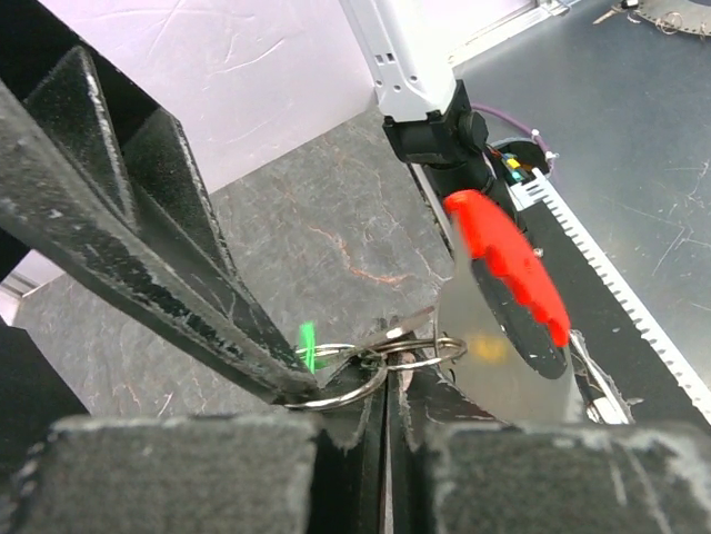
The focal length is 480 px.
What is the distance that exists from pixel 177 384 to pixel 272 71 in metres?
0.460

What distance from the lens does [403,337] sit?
0.409ft

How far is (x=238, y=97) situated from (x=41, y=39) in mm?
694

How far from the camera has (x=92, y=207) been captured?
0.222 ft

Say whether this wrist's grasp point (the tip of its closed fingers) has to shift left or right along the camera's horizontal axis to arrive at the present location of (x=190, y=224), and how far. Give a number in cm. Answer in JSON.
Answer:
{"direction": "left", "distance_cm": 4.4}

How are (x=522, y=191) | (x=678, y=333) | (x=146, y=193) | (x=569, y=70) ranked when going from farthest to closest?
1. (x=569, y=70)
2. (x=522, y=191)
3. (x=678, y=333)
4. (x=146, y=193)

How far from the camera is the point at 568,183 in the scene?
50.6cm

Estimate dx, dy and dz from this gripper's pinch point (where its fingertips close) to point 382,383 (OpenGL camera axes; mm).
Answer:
(-5, -4, 54)

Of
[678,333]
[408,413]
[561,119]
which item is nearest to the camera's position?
[408,413]

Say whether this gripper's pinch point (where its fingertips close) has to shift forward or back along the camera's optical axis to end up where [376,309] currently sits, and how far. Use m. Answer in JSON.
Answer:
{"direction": "forward", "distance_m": 0.378}

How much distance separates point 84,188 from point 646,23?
29.01 inches

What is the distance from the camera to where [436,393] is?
8.8cm

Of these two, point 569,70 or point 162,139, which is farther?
point 569,70

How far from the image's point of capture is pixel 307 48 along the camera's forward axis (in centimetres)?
71.0

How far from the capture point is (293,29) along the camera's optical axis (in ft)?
2.258

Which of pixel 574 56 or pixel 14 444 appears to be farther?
pixel 574 56

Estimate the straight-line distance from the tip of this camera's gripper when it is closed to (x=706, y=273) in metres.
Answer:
0.378

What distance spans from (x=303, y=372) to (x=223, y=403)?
19.58 inches

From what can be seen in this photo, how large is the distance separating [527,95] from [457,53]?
167mm

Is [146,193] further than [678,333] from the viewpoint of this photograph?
No

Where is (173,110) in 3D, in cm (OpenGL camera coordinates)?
(-27.0, 23.4, -74.1)

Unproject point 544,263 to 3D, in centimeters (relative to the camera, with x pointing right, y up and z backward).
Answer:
(18.9, 0.4, -46.4)

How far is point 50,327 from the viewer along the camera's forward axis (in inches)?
30.95

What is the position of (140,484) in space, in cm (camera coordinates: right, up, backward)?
(-1.4, -1.4, -3.2)

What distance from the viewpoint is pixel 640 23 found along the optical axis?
23.54 inches

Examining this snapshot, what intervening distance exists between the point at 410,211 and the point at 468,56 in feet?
0.994

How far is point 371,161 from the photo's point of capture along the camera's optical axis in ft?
2.214
